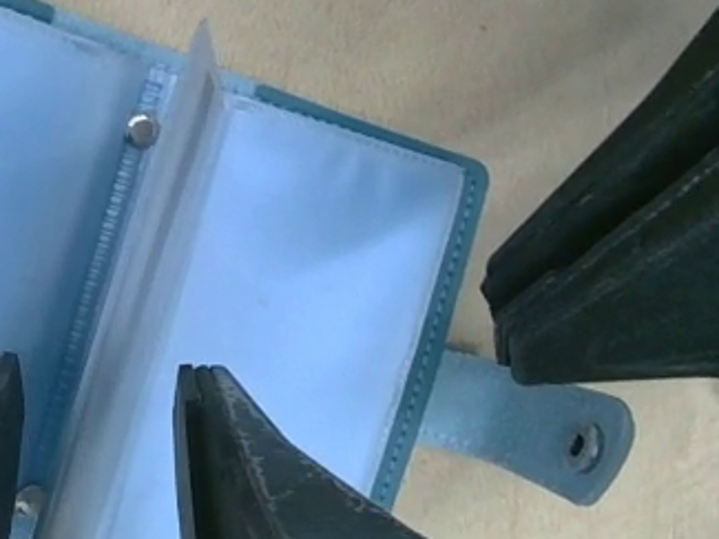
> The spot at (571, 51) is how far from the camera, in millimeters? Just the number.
225
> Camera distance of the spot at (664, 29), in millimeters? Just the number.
238
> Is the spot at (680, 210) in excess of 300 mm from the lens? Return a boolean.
False
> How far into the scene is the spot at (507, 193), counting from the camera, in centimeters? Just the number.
22
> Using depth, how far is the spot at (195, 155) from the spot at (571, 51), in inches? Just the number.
4
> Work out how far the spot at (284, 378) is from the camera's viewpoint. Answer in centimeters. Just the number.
19
